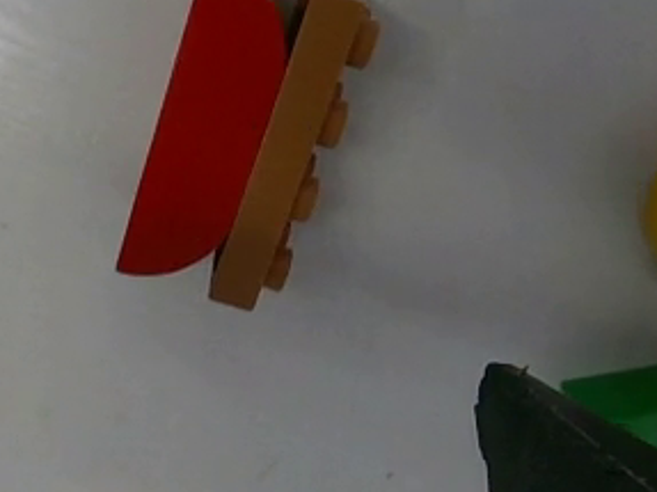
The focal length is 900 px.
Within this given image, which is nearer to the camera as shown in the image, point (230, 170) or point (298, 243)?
point (230, 170)

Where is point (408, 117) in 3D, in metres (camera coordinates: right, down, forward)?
(0.017, -0.028, 0.197)

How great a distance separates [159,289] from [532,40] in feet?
0.33

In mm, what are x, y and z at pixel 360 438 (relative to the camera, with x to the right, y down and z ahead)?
(8, 49, 230)

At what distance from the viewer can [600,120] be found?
20.0 cm

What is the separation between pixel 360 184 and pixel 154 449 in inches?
3.46

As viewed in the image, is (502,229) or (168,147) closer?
(168,147)

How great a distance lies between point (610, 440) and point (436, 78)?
10.4 centimetres

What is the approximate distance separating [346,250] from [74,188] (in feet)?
0.21

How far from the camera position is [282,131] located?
0.541ft

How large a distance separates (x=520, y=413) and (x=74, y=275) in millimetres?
119

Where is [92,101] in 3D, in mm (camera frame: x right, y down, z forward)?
(-51, -31, 191)

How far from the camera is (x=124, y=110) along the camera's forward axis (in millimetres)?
193

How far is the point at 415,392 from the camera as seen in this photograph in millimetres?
225

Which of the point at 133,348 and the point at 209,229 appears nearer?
the point at 209,229

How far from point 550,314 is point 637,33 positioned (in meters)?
0.07

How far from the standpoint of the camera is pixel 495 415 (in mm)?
139

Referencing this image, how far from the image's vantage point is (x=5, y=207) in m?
0.20

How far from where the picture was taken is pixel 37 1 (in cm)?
18.2

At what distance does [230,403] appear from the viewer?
0.734 ft

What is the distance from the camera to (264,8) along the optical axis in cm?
15.6
